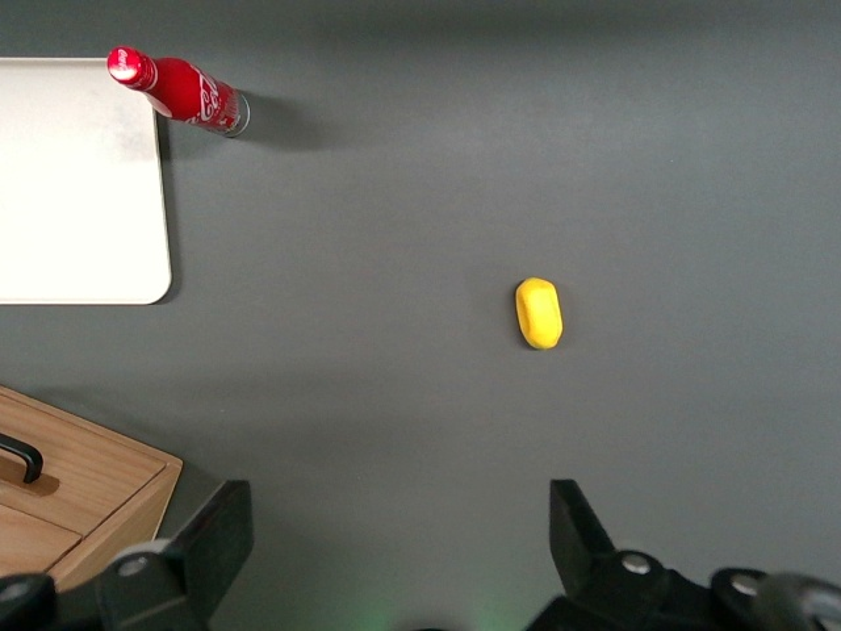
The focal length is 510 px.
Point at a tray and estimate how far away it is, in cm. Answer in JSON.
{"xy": [79, 184], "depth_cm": 56.8}
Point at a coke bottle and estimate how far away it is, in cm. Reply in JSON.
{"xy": [178, 90], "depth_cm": 42.4}
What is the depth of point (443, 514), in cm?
64.7
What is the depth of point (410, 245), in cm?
58.1
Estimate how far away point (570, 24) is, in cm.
53.5
